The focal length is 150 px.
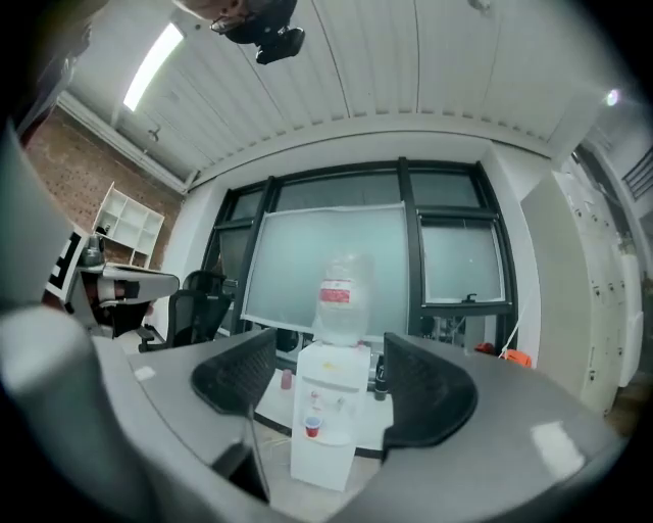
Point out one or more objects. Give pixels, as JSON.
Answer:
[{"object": "cup", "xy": [313, 426]}, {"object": "dispenser", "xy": [329, 450]}]

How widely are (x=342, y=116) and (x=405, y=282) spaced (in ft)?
5.84

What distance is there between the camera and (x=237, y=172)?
1837 millimetres

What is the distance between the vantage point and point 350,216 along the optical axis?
4.883 feet

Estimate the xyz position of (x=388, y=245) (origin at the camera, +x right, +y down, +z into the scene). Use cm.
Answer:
(51.7, -10.4, 130.4)

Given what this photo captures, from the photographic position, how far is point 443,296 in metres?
1.04

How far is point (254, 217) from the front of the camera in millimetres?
1748

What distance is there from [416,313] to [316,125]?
210.9cm

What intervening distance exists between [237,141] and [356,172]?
1.65 metres

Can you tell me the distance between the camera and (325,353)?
0.58 meters

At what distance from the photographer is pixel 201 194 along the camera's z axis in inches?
79.14

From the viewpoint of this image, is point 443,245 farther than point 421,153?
No

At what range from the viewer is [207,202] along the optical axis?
1.86m

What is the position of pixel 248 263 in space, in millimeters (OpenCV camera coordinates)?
(-898, 62, 1597)

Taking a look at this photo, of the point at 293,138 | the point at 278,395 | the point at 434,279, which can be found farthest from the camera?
the point at 293,138

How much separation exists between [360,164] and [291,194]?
3.121 feet

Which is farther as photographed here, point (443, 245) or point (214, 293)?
point (443, 245)

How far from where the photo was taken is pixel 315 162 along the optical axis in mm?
1673
